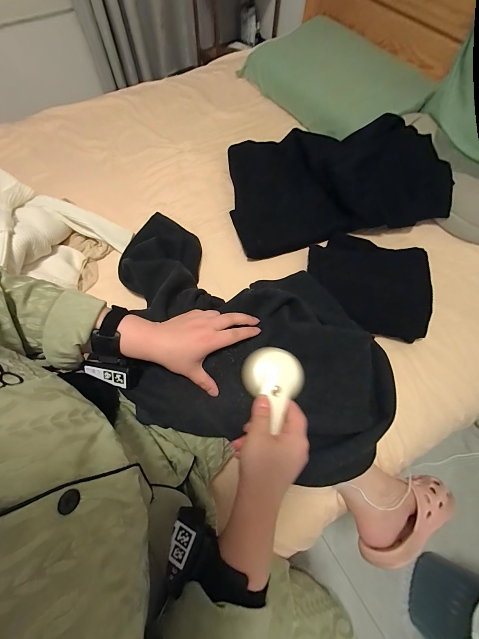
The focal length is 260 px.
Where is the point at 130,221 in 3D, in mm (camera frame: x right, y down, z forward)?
(-332, -295, 790)

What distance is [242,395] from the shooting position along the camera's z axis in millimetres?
382

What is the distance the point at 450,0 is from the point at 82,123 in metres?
1.206

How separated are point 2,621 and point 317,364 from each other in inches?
14.28

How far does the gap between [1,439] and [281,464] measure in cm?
22.9

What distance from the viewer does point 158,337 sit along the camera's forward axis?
342 mm

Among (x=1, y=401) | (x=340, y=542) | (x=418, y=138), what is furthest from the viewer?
(x=340, y=542)

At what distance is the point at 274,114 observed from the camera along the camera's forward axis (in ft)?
3.285

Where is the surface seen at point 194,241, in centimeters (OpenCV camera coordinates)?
(-12.5, -20.7, 70.5)

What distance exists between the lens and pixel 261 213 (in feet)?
2.532

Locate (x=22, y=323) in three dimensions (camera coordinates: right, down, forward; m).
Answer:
(-0.258, 0.005, 0.296)

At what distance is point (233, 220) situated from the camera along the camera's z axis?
0.779 m

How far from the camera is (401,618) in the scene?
0.730 meters

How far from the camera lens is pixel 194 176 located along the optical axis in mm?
859

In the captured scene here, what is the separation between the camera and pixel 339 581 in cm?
72.5

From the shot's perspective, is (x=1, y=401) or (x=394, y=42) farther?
(x=394, y=42)

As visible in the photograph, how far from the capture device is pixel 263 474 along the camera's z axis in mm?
249

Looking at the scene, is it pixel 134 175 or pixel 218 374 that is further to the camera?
pixel 134 175

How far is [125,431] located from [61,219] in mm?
620

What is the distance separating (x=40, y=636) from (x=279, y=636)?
336mm

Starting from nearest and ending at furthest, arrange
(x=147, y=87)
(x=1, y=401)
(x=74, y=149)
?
(x=1, y=401) → (x=74, y=149) → (x=147, y=87)

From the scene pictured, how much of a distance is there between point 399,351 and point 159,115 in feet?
3.664

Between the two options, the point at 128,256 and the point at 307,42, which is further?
the point at 307,42
